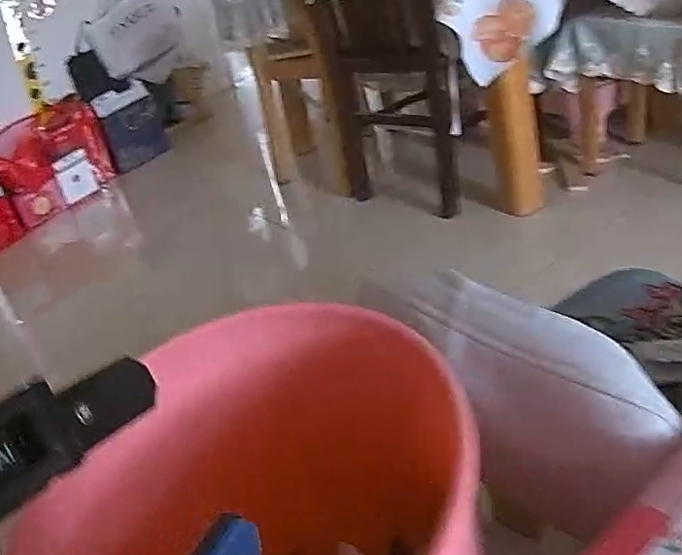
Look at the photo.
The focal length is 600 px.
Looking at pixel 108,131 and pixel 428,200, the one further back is pixel 108,131.
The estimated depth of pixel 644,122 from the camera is 1.57 m.
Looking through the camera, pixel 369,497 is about 0.34 m away.
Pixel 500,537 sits 0.42 m from the camera.
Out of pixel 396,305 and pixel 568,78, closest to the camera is pixel 396,305.
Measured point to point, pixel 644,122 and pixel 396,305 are 1.54 m apart.
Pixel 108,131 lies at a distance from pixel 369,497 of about 2.83 m.
